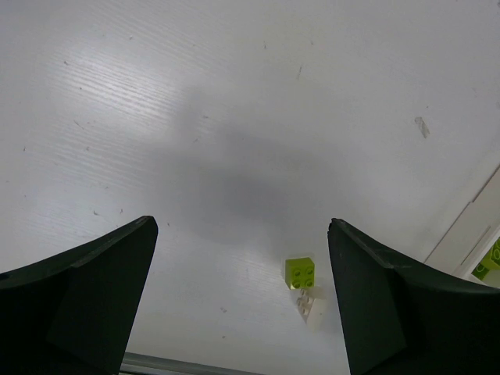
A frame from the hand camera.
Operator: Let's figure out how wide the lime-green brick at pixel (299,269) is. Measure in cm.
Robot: 3.5 cm
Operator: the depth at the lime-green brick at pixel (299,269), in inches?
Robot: 14.5 in
